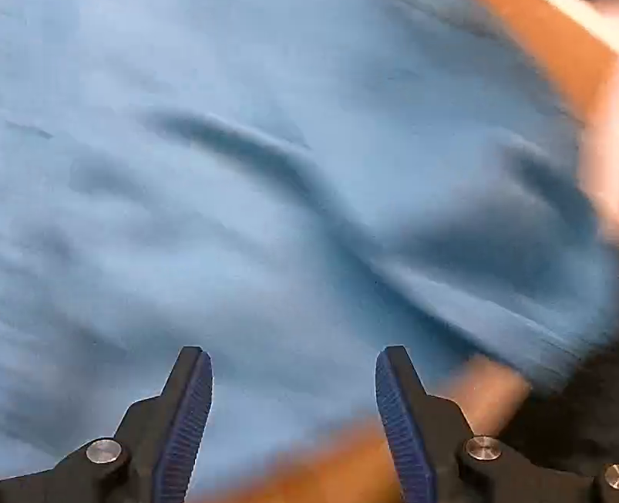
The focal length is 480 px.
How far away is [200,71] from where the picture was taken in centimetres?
24.5

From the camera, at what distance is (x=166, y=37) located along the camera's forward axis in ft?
0.829

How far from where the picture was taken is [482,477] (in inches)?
2.82

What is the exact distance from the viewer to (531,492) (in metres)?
0.066

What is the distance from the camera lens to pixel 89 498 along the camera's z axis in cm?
6.4

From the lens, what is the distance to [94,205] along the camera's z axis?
0.209 metres

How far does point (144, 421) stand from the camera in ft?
0.291

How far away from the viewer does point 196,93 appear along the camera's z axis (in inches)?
9.39
